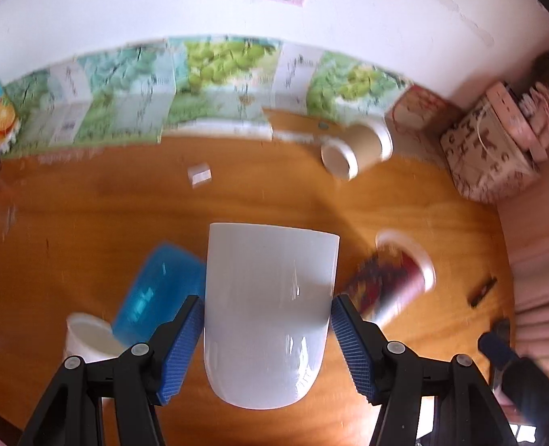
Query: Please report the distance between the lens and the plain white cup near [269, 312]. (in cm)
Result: 9.4 cm
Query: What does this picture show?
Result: It shows a robot gripper with a white rounded object between its fingers, over a wooden surface scattered with other small items.
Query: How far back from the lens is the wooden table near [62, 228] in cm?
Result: 22.7 cm
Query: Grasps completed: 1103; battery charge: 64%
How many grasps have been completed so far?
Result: 1103 grasps have been completed.
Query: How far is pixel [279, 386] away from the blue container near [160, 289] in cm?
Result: 13.4 cm
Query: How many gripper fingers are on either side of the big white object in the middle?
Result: There are two gripper fingers, one on each side.
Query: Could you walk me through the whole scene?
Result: A dark gripper holds a smooth white rounded object above a brown wooden surface. Around it are a blue object, a dark reddish can-like object, a beige cylinder and a small white piece. A band of green leafy prints runs along the back, and a pinkish patterned container stands at the right.
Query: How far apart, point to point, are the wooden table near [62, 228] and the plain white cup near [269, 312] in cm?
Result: 29.6 cm
